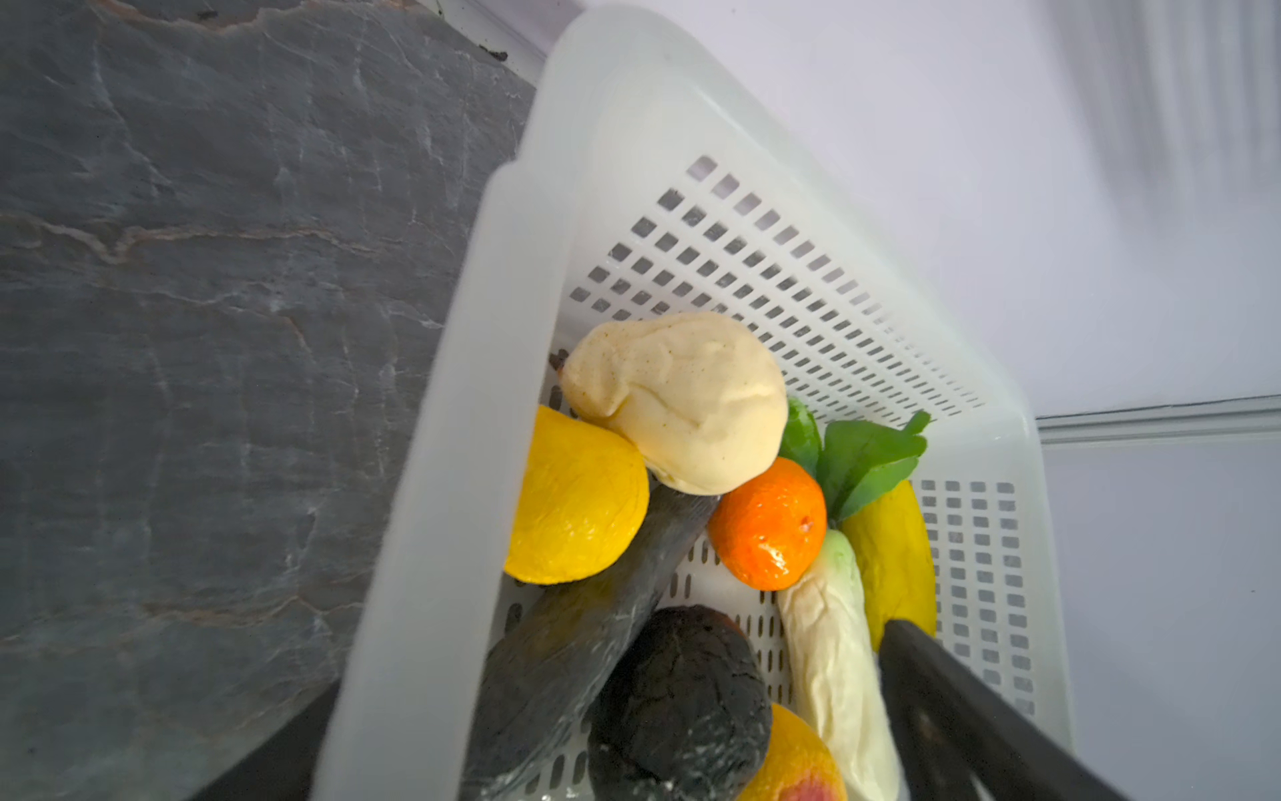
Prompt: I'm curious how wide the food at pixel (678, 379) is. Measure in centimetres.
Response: 7.4 centimetres.

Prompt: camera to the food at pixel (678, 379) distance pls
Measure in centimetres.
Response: 14.7 centimetres.

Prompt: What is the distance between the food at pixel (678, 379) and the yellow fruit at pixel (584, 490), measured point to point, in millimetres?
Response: 44 millimetres.

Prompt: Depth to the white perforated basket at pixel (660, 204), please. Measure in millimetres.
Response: 138 millimetres.

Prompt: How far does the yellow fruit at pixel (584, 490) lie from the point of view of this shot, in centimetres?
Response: 13.5 centimetres.

